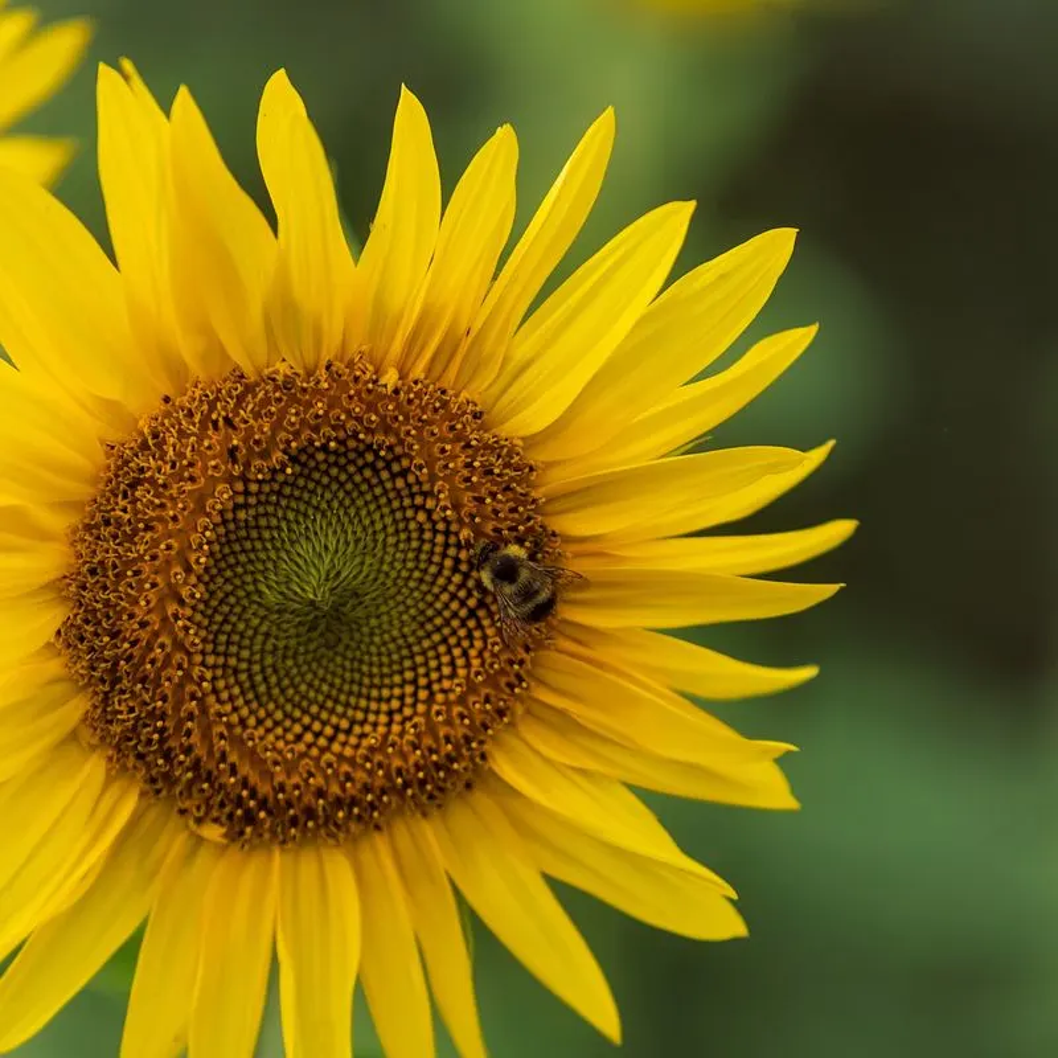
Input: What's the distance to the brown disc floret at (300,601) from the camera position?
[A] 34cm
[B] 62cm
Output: A
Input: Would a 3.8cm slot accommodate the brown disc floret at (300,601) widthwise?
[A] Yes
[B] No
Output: B
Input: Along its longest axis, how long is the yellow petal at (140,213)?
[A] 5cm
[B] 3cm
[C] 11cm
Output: A
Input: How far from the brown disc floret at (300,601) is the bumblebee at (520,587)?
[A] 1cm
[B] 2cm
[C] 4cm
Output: C
